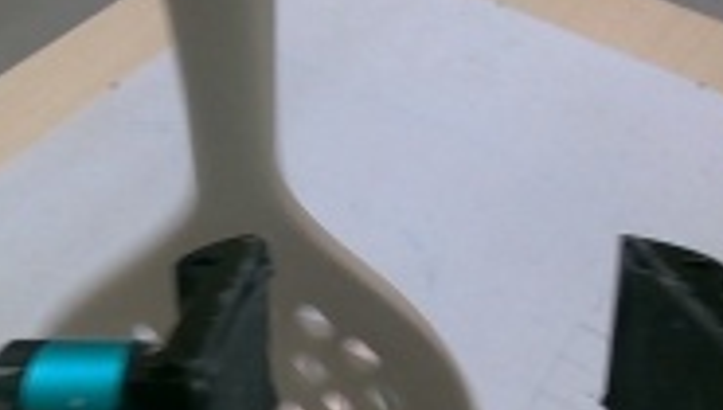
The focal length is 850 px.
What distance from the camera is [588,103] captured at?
0.460 m

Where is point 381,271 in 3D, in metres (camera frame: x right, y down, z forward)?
(0.009, 0.030, 0.371)

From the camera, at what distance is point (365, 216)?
393 mm

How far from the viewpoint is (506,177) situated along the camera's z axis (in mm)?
417

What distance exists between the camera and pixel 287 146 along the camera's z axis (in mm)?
423

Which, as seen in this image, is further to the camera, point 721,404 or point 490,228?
point 490,228

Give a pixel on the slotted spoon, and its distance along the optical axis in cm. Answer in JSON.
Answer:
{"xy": [353, 400], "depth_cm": 19.1}

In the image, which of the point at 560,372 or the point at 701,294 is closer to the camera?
the point at 701,294

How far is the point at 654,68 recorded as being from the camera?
486 millimetres

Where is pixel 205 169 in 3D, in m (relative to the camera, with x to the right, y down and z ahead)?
(-0.032, -0.007, 0.177)

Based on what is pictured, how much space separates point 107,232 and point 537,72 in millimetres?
249

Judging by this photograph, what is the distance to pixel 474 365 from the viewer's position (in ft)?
1.112

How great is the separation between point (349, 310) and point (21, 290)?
0.712 feet

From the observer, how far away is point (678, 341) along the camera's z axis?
0.087 meters

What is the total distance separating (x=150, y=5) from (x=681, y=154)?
12.51 inches

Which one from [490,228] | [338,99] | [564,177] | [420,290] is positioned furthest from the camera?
[338,99]

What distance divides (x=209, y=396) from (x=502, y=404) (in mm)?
270

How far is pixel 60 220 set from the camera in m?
0.379
